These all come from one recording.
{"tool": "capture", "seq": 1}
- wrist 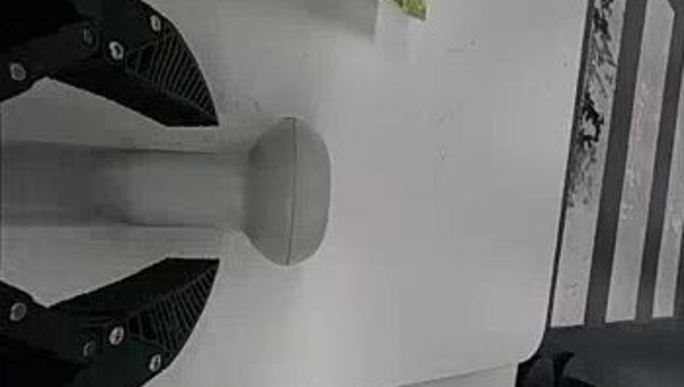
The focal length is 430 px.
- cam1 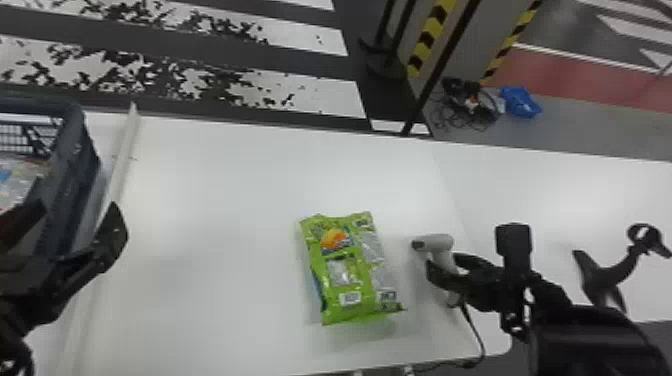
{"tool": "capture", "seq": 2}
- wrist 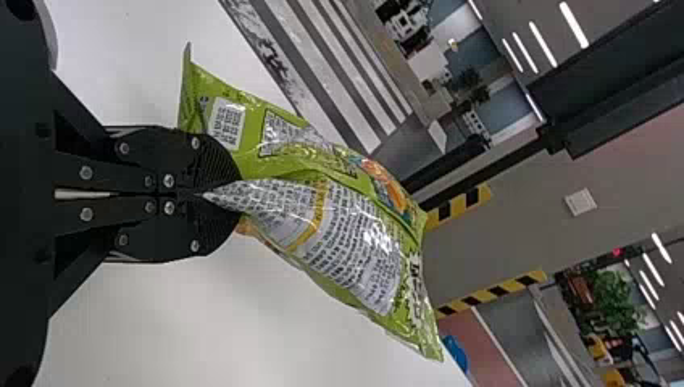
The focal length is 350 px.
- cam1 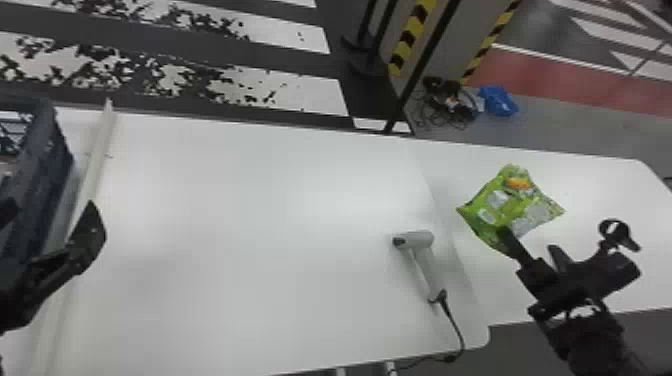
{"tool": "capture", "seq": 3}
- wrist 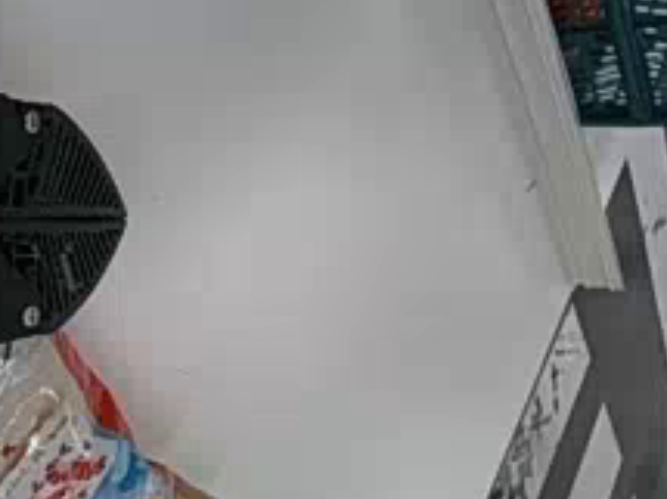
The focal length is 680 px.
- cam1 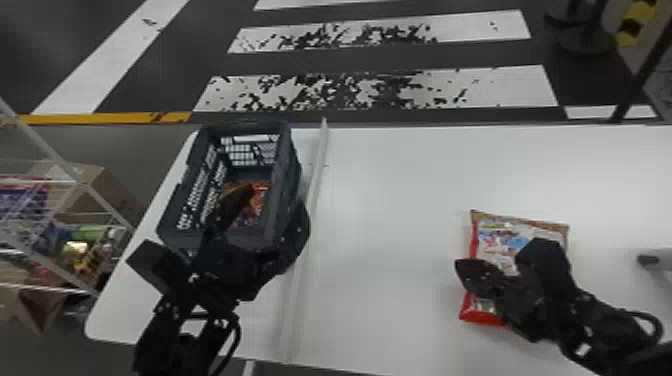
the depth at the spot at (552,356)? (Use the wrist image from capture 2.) It's roughly 4.93 m from the lens.
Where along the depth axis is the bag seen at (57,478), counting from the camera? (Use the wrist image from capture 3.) Estimated at 0.23 m.
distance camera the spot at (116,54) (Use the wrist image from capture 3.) That's 0.24 m.
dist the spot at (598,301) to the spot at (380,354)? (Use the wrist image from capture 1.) Around 2.67 m, point to point.
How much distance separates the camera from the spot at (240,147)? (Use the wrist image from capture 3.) Roughly 0.29 m from the viewpoint.
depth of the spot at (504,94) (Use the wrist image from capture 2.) That's 12.83 m.
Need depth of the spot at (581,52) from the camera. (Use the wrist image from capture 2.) I'd estimate 1.23 m.
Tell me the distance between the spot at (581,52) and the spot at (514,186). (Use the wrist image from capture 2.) I'd say 0.92 m.
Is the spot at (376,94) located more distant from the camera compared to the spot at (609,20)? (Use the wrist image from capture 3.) no
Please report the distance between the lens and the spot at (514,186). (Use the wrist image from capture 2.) 2.02 m or so.
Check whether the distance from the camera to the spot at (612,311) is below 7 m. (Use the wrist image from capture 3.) yes
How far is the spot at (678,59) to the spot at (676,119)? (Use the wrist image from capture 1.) That's roughly 0.46 m.
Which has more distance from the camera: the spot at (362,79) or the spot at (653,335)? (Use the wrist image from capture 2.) The spot at (653,335), it's more distant.
